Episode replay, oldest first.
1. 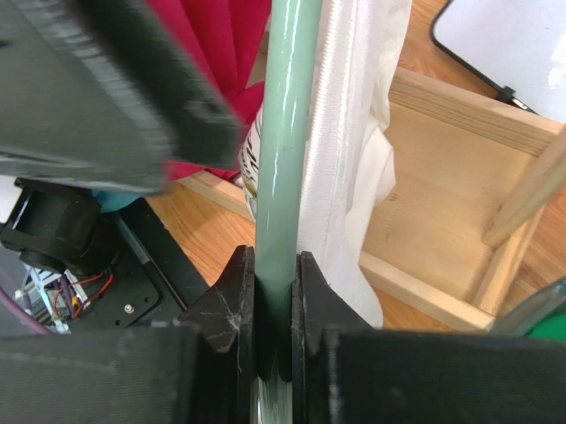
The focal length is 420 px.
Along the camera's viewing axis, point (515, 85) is 19 inches out.
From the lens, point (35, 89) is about 3 inches away.
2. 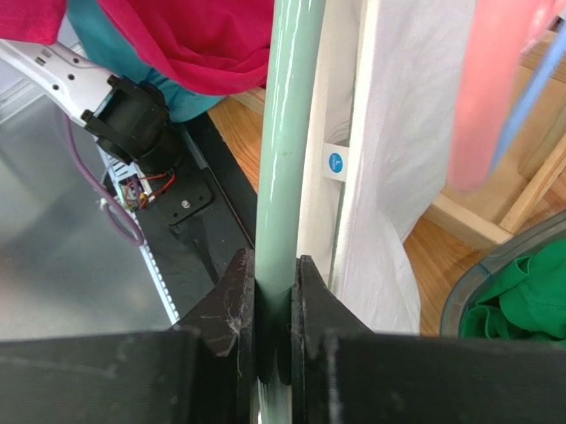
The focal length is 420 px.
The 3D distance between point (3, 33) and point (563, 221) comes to 21 inches.
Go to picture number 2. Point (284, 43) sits 4 inches from the camera.
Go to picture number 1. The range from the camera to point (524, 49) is 19 inches.
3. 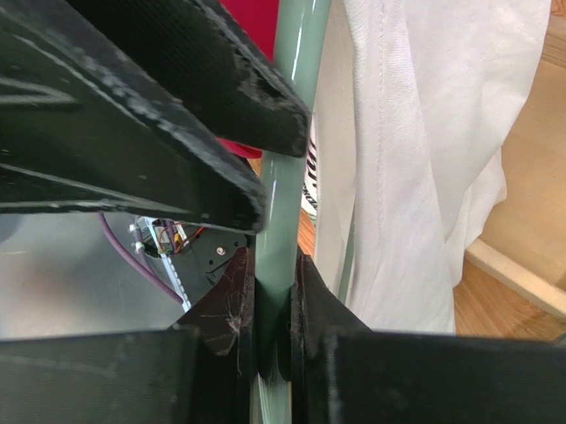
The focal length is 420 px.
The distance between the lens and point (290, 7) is 3 inches.
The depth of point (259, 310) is 4 inches.
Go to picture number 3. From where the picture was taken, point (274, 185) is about 4 inches away.
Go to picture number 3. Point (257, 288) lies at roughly 4 inches from the camera.
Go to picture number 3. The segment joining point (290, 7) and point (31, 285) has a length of 27 inches.
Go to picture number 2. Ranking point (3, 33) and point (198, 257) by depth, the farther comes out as point (198, 257).
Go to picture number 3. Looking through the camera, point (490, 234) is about 17 inches away.
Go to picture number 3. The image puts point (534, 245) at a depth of 16 inches.
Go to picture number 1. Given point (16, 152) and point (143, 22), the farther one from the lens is point (143, 22).
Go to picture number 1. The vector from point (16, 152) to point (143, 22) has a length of 2 inches.
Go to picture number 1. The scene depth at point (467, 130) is 20 inches.
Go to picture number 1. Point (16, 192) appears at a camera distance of 14 inches.
